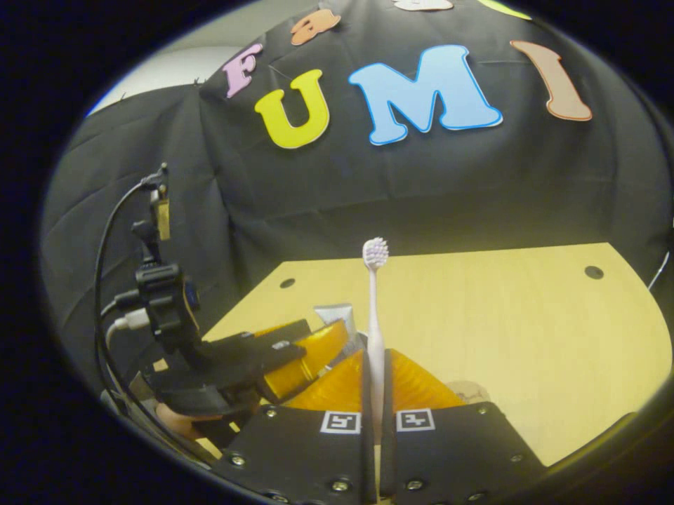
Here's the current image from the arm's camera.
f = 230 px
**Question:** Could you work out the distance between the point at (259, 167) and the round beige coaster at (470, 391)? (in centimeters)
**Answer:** 102.4

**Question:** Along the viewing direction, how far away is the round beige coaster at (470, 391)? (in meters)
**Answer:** 0.200

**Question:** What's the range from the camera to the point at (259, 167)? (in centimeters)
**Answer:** 85.7

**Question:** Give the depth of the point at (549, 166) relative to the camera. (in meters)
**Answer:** 0.307

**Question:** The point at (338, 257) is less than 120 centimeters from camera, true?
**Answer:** Yes.

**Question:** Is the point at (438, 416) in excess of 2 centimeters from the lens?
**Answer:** Yes.

